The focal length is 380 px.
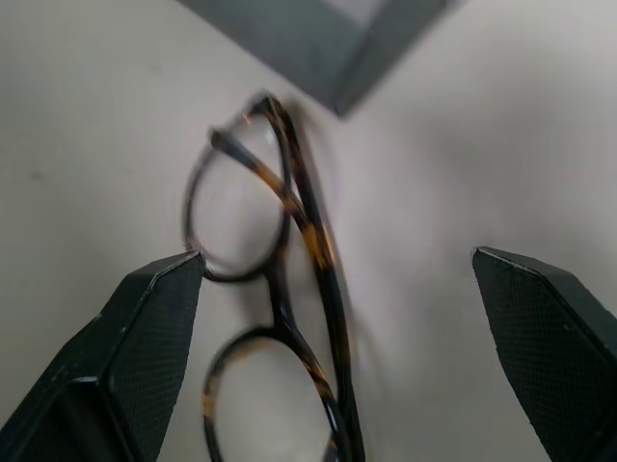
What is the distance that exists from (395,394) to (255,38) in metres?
0.132

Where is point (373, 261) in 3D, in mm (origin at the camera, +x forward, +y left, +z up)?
(120, -22, -10)

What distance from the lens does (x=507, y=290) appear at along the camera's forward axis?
0.085 metres

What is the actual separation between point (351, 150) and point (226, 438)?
100 mm

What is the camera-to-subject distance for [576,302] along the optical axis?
0.217 feet

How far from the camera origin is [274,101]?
0.135 metres

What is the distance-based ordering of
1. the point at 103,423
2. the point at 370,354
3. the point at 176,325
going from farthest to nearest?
1. the point at 370,354
2. the point at 176,325
3. the point at 103,423

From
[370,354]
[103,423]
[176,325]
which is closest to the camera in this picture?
[103,423]

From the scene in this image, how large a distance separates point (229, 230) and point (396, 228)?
55 millimetres

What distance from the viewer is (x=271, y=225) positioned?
0.128 meters

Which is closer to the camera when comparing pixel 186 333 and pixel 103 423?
pixel 103 423

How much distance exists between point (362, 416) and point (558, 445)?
0.183 ft

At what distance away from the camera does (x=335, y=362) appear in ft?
0.381

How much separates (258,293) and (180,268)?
0.042 m

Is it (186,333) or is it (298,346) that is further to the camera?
(298,346)

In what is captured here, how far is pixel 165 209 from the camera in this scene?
0.135 meters

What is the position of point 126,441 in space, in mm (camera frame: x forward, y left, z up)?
(60, 28, -34)

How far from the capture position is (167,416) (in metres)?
0.074

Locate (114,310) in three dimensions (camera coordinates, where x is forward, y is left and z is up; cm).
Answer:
(6.6, 3.3, -1.4)

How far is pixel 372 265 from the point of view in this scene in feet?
0.394

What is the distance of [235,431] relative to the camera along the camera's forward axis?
116 millimetres

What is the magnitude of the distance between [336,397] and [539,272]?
0.227ft

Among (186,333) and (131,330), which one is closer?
(131,330)
